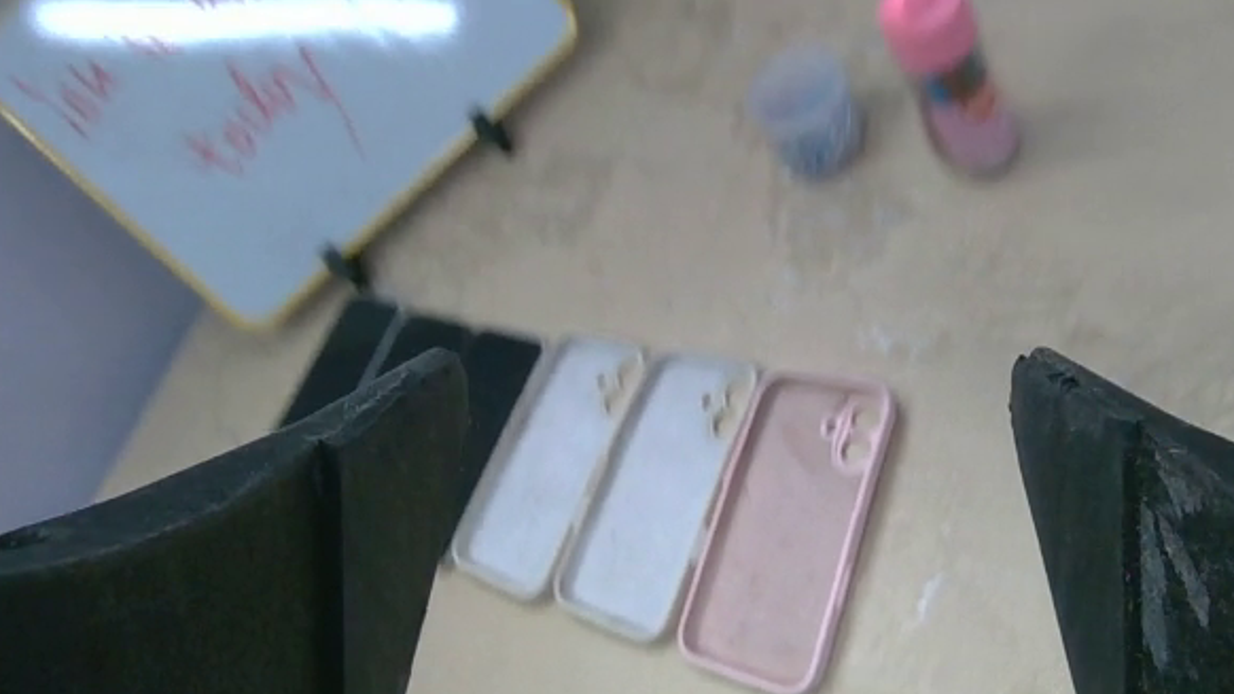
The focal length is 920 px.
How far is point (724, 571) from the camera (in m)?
0.46
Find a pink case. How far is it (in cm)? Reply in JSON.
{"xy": [802, 472], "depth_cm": 46.8}
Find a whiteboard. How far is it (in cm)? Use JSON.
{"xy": [259, 37], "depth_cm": 65.9}
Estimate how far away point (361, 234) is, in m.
0.69
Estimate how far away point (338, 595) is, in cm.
10.3
